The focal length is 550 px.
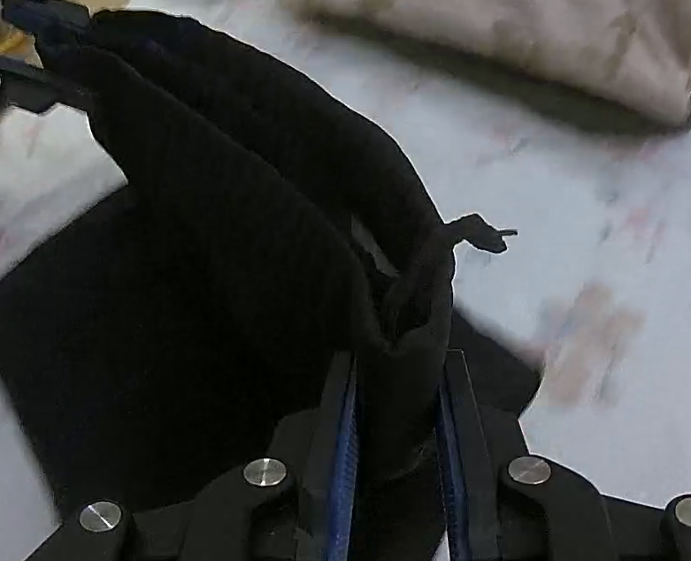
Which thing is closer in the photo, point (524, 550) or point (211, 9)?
point (524, 550)

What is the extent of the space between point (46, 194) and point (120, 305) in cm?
14.3

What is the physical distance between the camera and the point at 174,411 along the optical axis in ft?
0.75

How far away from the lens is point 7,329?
0.27 metres

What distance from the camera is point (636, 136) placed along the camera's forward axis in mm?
310

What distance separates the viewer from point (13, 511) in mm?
223

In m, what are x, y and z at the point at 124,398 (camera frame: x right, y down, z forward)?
(-0.104, 0.056, 0.236)

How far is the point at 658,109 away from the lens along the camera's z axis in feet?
0.93

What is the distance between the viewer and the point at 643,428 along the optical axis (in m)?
0.21

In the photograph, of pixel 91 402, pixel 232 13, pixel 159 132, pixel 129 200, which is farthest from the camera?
pixel 232 13

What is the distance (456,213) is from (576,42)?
13.6 cm

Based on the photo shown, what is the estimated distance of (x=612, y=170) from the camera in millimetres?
299

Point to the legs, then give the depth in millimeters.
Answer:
(137, 315), 259 millimeters

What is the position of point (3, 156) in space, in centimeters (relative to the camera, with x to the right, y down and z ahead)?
(-27.7, -9.1, 36.8)

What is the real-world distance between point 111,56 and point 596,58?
273 millimetres

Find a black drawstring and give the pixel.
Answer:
[465, 231]

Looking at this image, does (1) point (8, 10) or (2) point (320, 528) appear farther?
(1) point (8, 10)

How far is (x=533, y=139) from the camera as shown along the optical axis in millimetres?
322

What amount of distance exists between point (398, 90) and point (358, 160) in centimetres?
21.9
